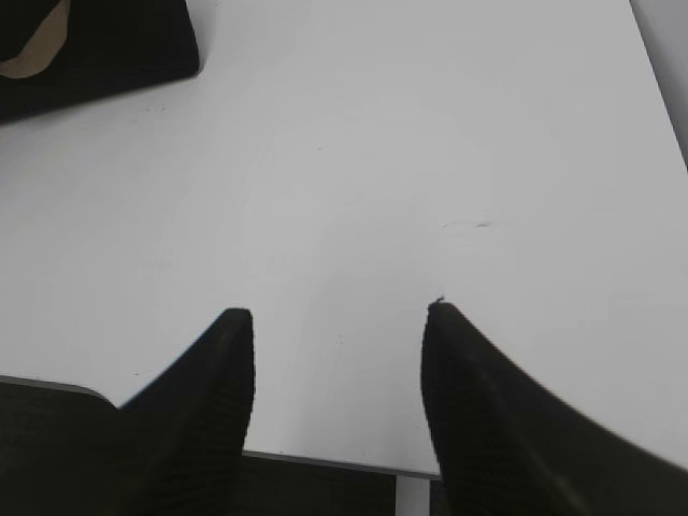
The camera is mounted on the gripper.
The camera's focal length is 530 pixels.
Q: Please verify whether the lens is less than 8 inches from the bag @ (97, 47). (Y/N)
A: N.
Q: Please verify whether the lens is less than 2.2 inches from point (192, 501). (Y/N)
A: N.
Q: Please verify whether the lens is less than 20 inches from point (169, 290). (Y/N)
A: Y.
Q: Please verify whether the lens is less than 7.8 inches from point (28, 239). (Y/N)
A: N.
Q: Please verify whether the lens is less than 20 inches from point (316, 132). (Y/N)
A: Y.
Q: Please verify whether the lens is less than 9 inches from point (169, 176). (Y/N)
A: N.
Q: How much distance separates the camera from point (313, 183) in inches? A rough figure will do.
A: Around 16 inches.
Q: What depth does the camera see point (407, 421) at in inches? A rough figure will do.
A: Around 12 inches.
